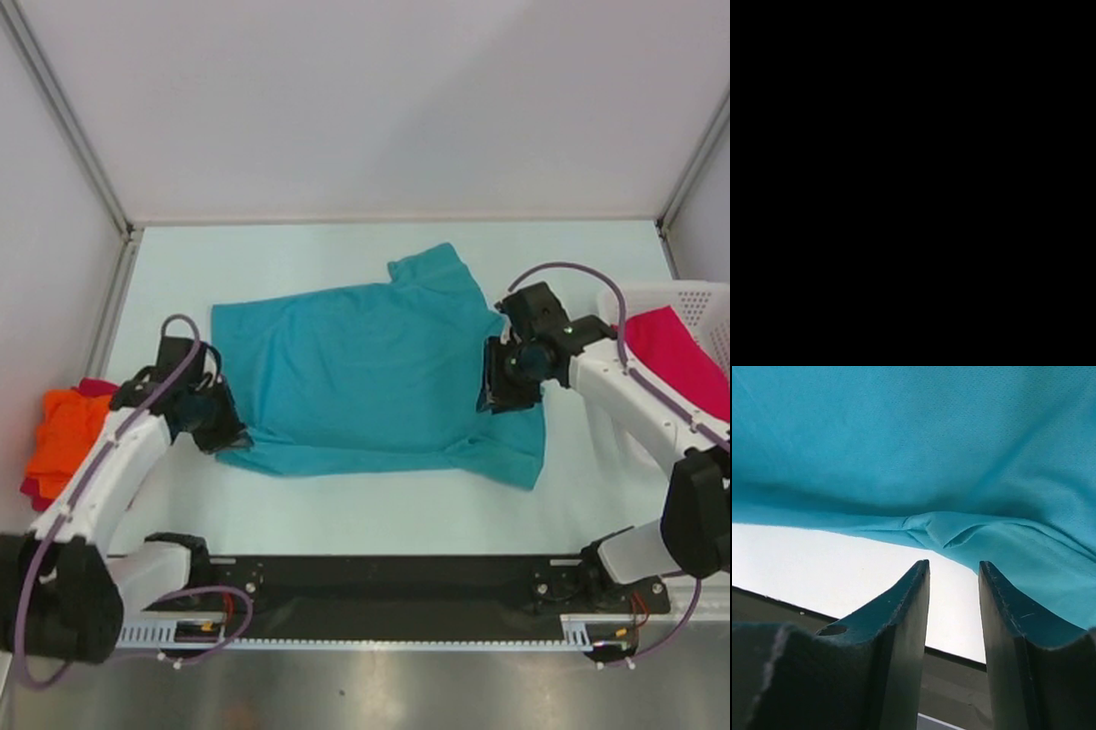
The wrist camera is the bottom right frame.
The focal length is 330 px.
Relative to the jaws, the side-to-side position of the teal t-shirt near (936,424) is 1 centimeter left.
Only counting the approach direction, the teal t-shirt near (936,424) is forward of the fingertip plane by 11 centimeters.
